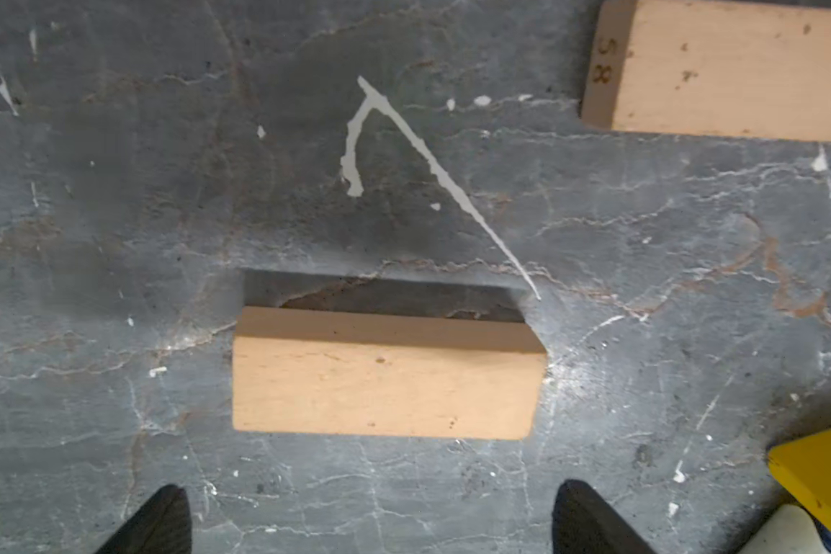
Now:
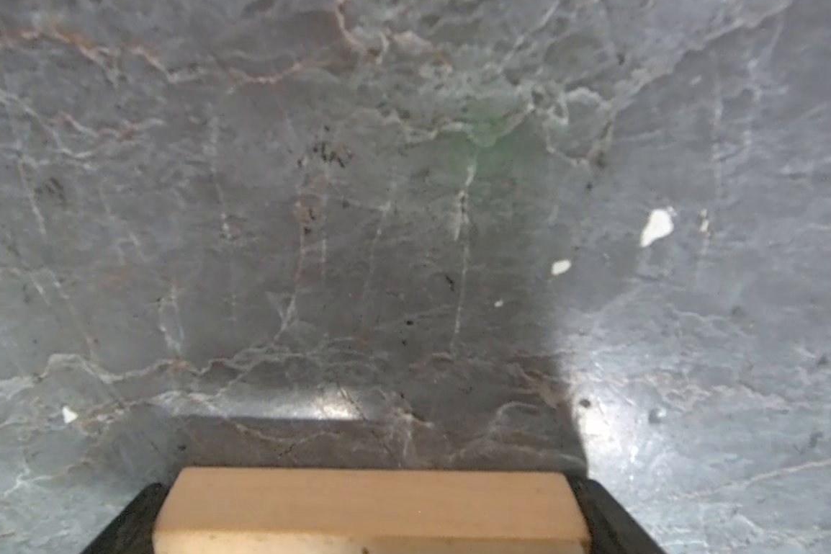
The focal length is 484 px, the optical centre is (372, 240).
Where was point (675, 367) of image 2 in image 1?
out of view
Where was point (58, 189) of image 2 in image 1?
out of view
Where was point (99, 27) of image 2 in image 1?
out of view
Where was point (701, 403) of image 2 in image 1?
out of view
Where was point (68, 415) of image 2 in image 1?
out of view
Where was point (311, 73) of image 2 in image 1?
out of view
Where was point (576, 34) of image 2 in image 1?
out of view
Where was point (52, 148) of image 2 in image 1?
out of view
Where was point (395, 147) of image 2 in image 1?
out of view
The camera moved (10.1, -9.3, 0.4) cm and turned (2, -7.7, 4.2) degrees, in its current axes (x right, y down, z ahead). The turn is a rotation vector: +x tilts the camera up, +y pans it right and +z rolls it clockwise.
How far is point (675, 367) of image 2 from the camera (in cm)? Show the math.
Match in image 1: out of view, so can't triangulate
Depth by eye ~ 8.8 cm
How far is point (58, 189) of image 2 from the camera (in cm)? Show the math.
Match in image 1: out of view, so can't triangulate
Depth by eye ~ 8.1 cm
